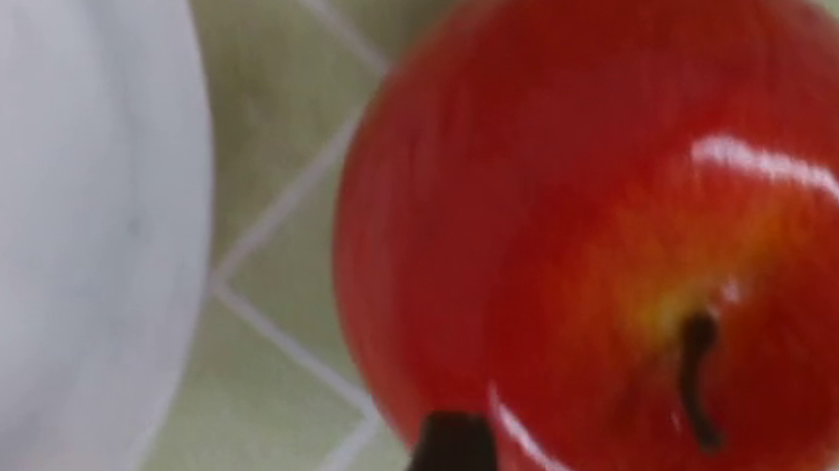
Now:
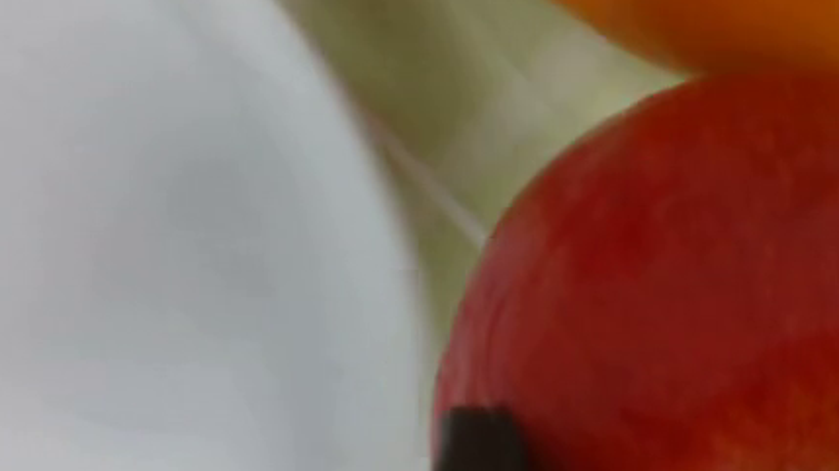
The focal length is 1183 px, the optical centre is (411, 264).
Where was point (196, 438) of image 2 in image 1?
out of view
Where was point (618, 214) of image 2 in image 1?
moved
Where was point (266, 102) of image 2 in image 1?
out of view
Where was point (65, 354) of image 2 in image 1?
out of view
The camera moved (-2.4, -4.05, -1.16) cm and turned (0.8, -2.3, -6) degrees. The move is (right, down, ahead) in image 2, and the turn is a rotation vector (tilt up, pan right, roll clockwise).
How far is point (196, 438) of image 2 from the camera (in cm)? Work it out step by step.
Match in image 1: out of view, so can't triangulate
Estimated depth ≈ 21.1 cm
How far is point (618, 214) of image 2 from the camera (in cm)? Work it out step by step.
Match in image 1: it moved, so can't triangulate
Estimated depth ≈ 10.8 cm
